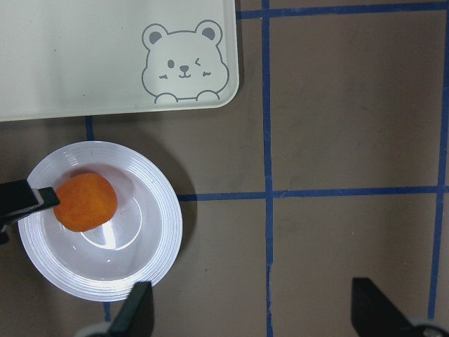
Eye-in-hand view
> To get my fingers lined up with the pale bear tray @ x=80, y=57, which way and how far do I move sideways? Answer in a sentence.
The side offset from the fingertips to the pale bear tray @ x=80, y=57 works out to 21 cm to the left.
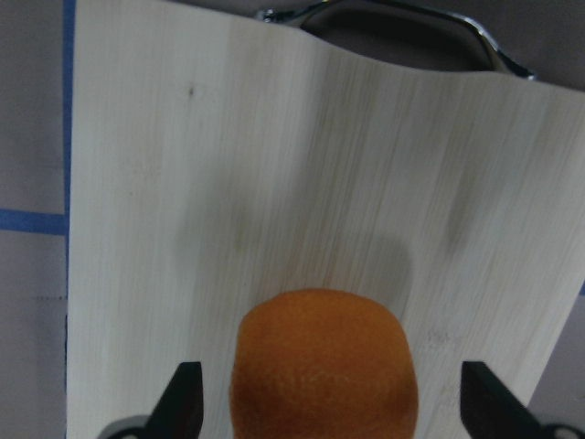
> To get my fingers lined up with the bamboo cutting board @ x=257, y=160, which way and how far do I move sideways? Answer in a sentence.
The side offset from the fingertips to the bamboo cutting board @ x=257, y=160 works out to 3 cm to the left.
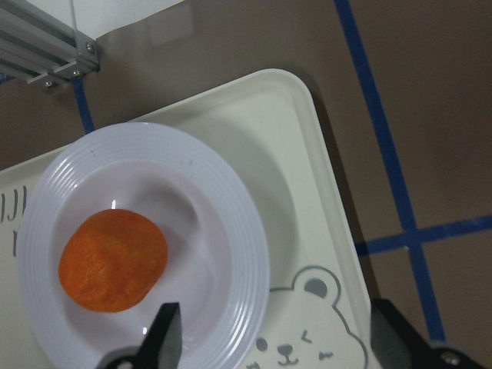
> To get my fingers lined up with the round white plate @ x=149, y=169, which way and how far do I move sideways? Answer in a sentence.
The side offset from the fingertips to the round white plate @ x=149, y=169 works out to 9 cm to the left.
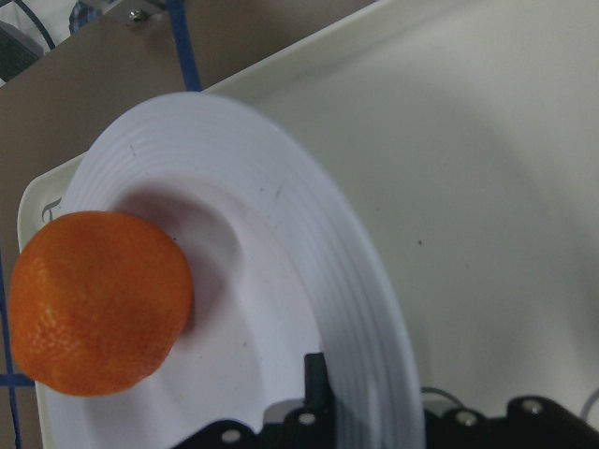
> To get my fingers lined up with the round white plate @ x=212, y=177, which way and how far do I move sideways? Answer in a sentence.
The side offset from the fingertips to the round white plate @ x=212, y=177 works out to 4 cm to the left.
